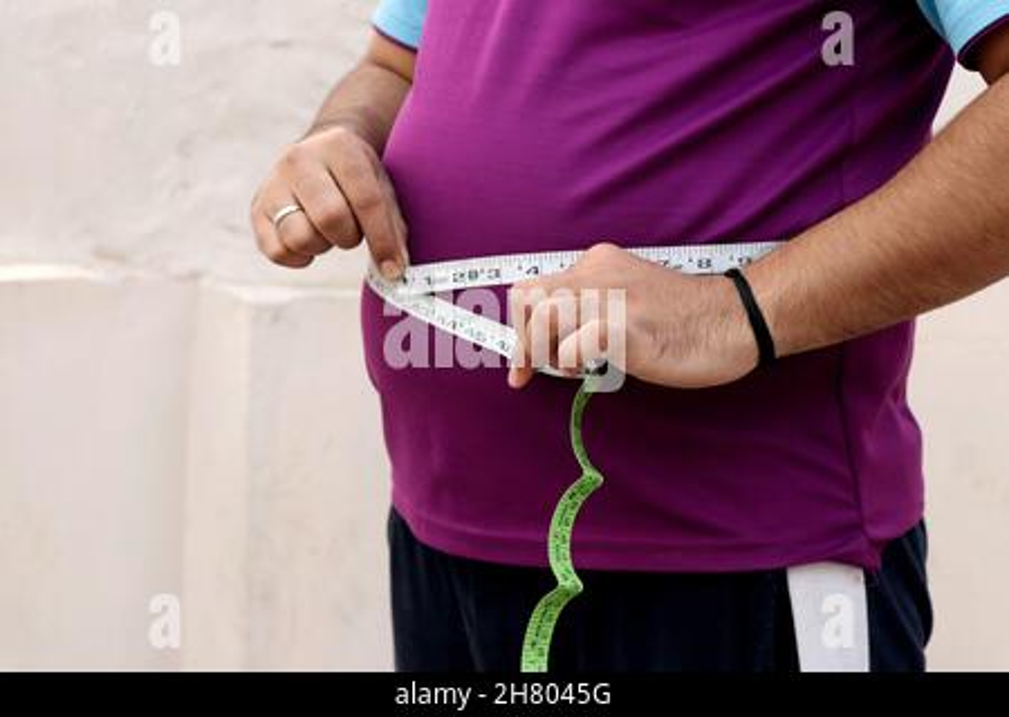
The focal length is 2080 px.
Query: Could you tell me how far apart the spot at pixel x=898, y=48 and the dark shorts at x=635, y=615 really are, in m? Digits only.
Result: 0.43
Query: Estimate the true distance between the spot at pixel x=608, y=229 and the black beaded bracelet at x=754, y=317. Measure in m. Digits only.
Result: 0.13
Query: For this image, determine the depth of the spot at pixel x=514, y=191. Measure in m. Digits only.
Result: 1.44
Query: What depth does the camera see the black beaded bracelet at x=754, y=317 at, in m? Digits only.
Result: 1.35
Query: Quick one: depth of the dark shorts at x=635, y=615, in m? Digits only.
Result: 1.46
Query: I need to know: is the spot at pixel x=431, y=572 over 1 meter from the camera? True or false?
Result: True.
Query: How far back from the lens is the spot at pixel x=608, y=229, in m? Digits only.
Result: 1.41
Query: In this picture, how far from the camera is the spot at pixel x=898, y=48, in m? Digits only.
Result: 1.41
